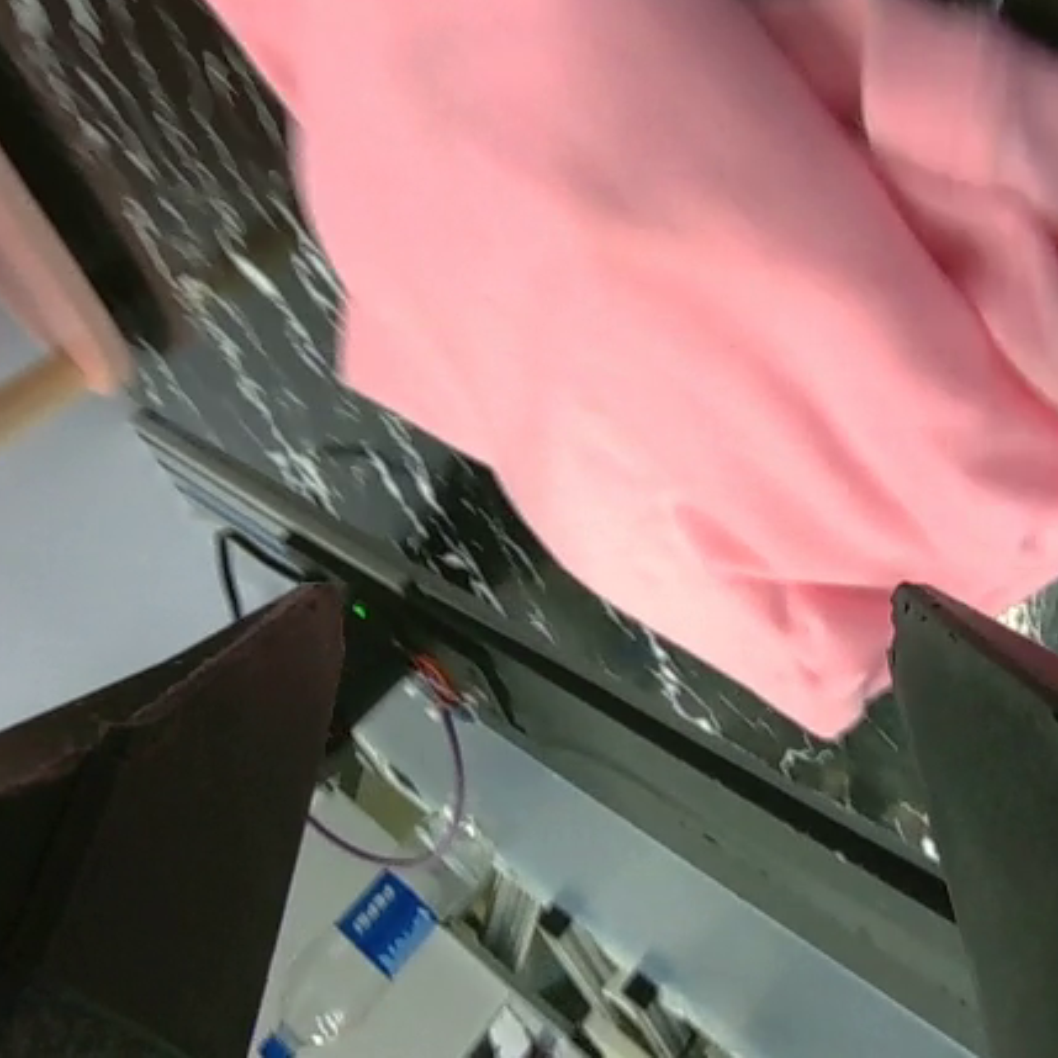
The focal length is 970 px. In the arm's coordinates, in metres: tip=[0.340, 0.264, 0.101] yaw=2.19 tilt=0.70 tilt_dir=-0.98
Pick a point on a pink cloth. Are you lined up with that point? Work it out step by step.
Pink cloth: pixel (812, 304)
Going straight down, the gripper lands at: (812, 399)
Offset right in the image ≈ -0.004 m
Offset up in the image ≈ 0.019 m
Image right, in the arm's axes = (cos(yaw), sin(yaw)) = (cos(2.19), sin(2.19)) = (-0.580, 0.814)
Image up, in the arm's axes = (-sin(yaw), cos(yaw)) = (-0.814, -0.580)
Move = offset right · image right + offset up · image up = -0.004 · (-0.580, 0.814) + 0.019 · (-0.814, -0.580) = (-0.013, -0.014) m
Goal = tip + move = (0.340, 0.264) + (-0.013, -0.014) = (0.327, 0.250) m
Length of the move = √((-0.013)² + (-0.014)²) = 0.019 m
Lined up (within 0.02 m)? 0.019 < 0.02, so yes
